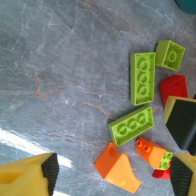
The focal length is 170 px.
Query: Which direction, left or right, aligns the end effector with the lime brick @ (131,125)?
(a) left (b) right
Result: (b) right
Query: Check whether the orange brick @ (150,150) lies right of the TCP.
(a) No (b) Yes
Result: (b) Yes
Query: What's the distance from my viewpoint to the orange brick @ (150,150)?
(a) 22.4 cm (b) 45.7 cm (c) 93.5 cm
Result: (a) 22.4 cm
